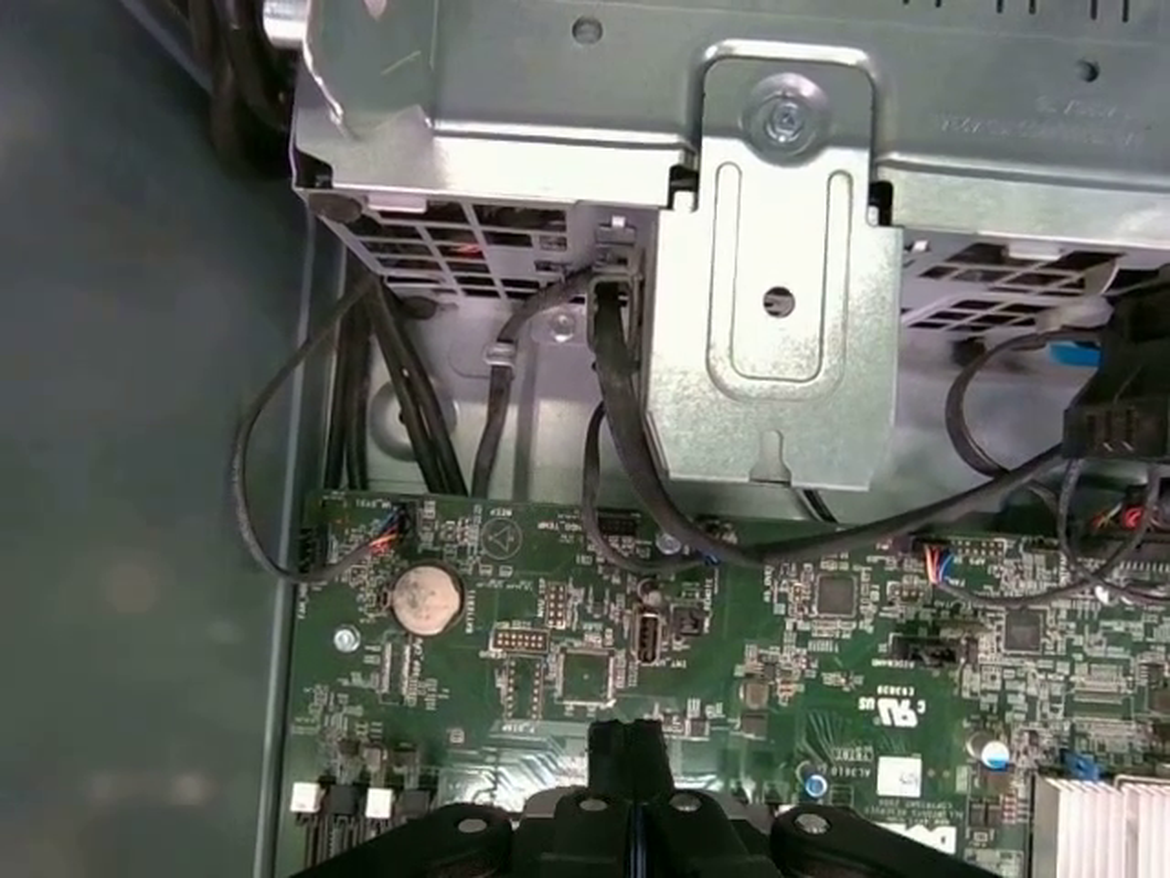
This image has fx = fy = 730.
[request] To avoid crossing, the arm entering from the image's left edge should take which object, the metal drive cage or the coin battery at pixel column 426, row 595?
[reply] The coin battery.
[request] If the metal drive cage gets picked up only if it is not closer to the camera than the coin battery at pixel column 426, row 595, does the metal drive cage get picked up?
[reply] No.
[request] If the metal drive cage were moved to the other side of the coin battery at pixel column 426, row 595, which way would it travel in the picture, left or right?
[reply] Left.
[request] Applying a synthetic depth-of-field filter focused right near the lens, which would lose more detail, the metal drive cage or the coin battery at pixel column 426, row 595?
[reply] The coin battery.
